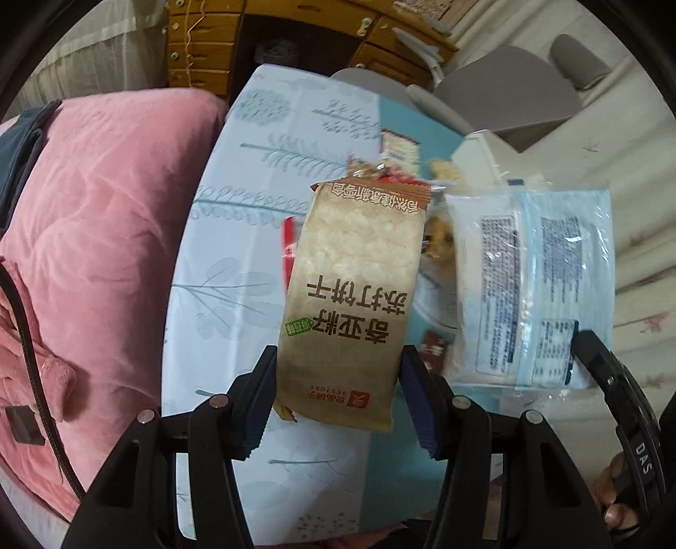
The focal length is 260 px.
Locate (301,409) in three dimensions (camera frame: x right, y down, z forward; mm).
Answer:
(-16, 55, 107)

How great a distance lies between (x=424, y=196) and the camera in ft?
0.390

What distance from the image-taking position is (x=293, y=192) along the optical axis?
26.7 centimetres

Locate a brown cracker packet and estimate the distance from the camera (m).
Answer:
(355,287), 0.112 m

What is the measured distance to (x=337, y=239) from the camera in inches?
4.51

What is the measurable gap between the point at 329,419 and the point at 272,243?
18.3cm

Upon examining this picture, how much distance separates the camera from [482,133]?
0.332m

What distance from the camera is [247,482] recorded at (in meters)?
0.180

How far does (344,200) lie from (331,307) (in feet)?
0.164

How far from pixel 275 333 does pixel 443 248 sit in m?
0.197

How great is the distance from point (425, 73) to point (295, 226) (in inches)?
42.18

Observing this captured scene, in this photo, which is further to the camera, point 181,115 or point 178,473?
point 181,115

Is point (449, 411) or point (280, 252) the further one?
point (280, 252)

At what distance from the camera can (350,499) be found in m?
0.207

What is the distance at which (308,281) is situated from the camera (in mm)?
114

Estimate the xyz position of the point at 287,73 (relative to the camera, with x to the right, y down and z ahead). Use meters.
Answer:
(-0.080, -0.351, 0.315)

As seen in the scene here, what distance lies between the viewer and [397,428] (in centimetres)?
24.6

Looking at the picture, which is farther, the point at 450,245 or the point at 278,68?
the point at 278,68
